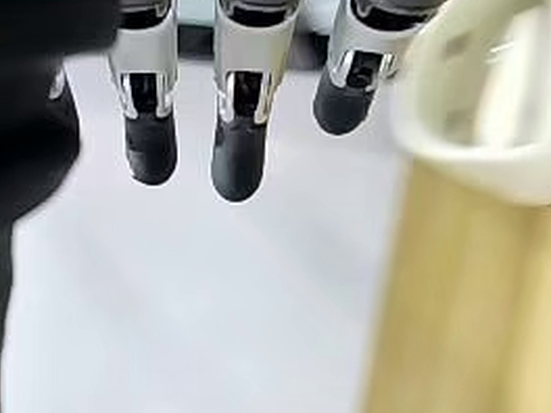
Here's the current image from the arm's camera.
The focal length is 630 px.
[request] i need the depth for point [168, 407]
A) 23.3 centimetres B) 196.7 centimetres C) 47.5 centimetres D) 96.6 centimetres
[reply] C
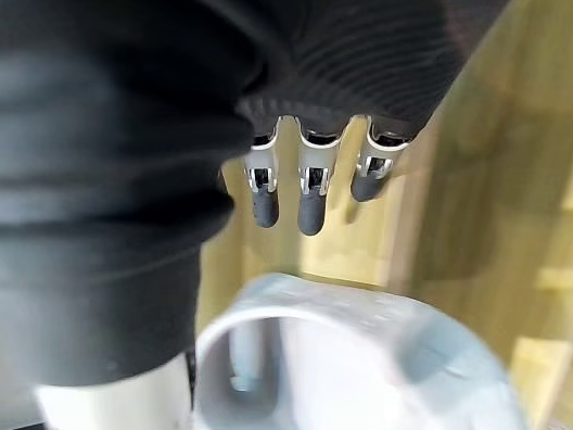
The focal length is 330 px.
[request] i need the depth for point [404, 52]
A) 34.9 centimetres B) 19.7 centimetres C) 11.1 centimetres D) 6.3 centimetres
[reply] D
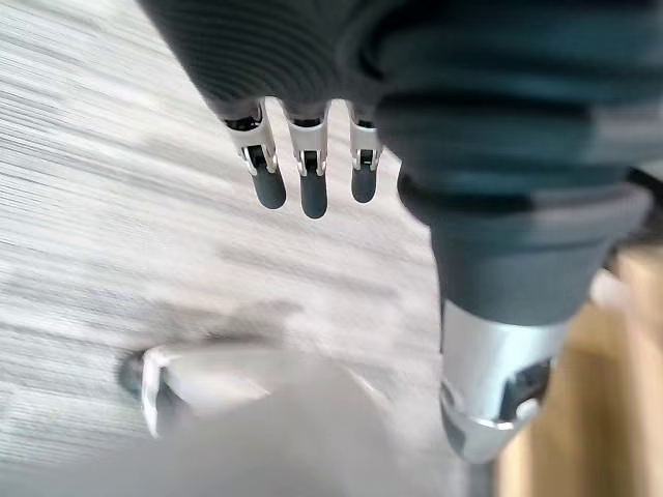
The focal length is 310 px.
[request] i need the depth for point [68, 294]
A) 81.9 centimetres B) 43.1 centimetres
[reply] B
